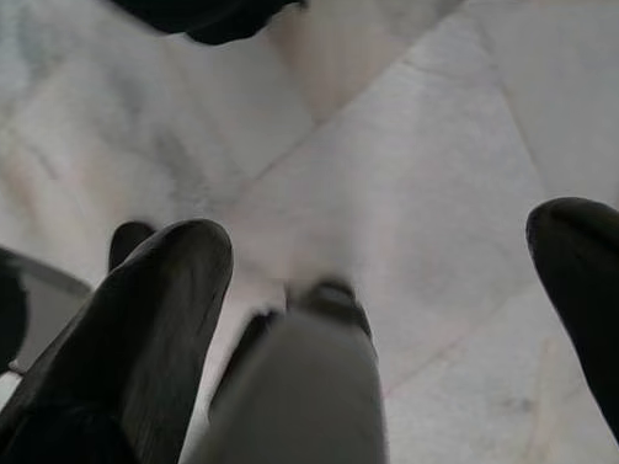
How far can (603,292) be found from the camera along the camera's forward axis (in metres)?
0.079

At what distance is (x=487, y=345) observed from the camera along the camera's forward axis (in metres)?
0.627

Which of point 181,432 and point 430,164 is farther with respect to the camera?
point 430,164

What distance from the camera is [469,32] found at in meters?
0.592

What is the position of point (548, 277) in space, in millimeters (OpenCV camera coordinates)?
(47, 9, 98)

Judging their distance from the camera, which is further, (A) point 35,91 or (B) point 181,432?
(A) point 35,91

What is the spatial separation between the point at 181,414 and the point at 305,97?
55.9cm

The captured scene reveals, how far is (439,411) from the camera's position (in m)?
0.636

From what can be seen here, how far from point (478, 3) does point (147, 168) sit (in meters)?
0.446

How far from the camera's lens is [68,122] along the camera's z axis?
61.6 centimetres

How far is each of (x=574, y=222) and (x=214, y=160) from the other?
554 mm

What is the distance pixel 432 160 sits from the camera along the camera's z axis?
60.7cm

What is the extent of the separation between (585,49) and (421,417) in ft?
1.617

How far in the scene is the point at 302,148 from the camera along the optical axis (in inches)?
23.94

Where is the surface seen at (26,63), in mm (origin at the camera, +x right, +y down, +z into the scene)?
(-349, -208, 612)

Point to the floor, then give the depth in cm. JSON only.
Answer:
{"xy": [435, 127], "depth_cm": 60.2}

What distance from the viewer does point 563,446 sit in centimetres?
63.4
